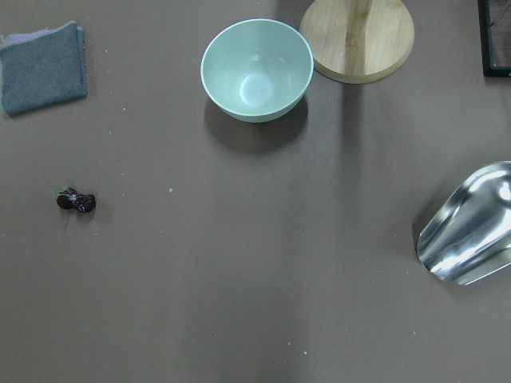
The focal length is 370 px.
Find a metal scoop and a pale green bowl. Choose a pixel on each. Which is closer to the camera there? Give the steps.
Metal scoop: pixel (464, 245), depth ≈ 39.2 cm
Pale green bowl: pixel (258, 63), depth ≈ 48.6 cm
Compare the depths: 39.2 < 48.6
Closer: metal scoop
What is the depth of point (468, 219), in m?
0.394
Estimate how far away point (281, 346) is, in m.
0.403
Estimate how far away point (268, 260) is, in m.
0.430
